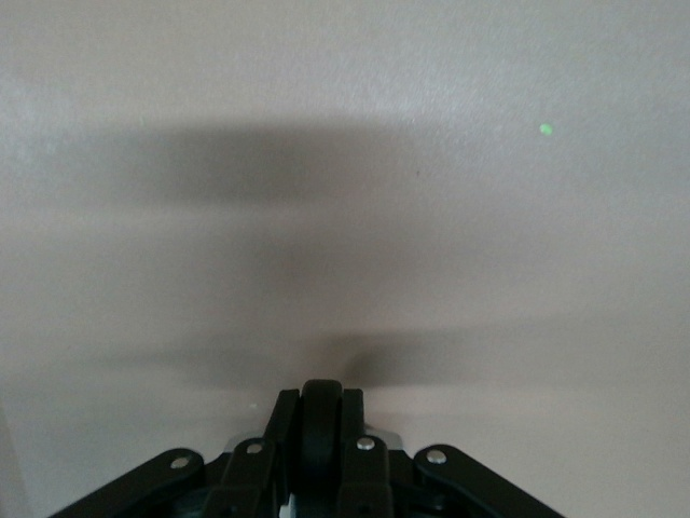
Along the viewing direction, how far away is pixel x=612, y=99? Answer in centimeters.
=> 15.4
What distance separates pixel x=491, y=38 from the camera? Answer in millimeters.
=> 150
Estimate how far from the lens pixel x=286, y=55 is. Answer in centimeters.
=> 15.4
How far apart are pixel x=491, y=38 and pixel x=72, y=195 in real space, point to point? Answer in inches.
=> 6.9
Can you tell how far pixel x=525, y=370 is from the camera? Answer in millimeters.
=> 186
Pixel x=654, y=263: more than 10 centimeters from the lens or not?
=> yes
